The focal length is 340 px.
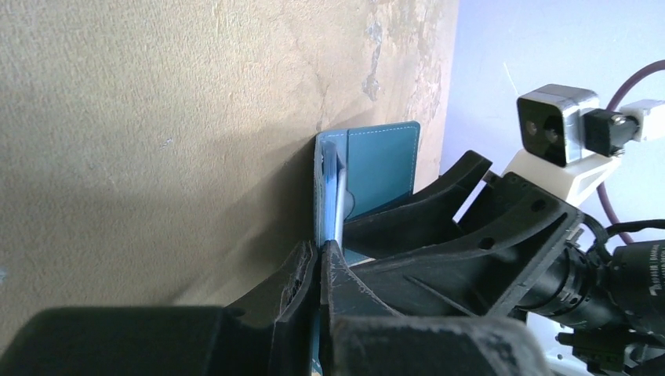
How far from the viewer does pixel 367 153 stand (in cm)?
21.5

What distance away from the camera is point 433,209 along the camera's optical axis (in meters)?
0.230

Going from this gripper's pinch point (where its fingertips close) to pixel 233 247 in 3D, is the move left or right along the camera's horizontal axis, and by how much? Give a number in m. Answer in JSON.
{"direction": "left", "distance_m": 0.039}

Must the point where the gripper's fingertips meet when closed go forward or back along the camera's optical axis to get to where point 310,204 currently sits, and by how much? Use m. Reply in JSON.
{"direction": "forward", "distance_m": 0.061}

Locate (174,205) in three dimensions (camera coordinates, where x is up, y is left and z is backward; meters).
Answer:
(-0.005, 0.057, -0.118)

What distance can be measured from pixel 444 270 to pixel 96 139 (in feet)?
0.527

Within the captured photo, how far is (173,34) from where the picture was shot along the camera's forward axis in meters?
0.105

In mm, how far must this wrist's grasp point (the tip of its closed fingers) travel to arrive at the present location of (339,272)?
47

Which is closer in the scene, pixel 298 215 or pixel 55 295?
pixel 55 295

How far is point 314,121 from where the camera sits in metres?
0.192

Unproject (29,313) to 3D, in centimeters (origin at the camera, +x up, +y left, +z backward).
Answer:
(-3.1, 7.8, -8.5)

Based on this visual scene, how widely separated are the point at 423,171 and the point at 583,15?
0.309 m

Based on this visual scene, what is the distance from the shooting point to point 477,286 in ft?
0.598

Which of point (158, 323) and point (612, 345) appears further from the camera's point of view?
point (612, 345)

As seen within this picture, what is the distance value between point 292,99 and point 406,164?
3.95 inches

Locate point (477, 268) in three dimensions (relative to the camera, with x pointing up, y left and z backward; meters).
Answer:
(-0.041, -0.075, -0.180)

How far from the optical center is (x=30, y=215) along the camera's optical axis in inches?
3.19

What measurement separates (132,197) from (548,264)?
19.2 cm

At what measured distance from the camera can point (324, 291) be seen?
0.089 meters

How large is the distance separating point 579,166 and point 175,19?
21.6cm

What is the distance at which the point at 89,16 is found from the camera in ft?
0.276

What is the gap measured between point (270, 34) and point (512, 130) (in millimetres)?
541

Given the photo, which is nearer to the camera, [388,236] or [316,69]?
[316,69]

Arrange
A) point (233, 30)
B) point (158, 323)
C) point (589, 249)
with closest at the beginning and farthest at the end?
1. point (158, 323)
2. point (233, 30)
3. point (589, 249)

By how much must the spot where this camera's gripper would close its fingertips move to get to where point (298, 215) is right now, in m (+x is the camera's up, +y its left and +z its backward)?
(0.011, 0.015, -0.049)

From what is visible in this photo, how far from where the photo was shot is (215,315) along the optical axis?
0.032 meters

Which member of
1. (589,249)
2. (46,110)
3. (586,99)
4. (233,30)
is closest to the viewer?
(46,110)
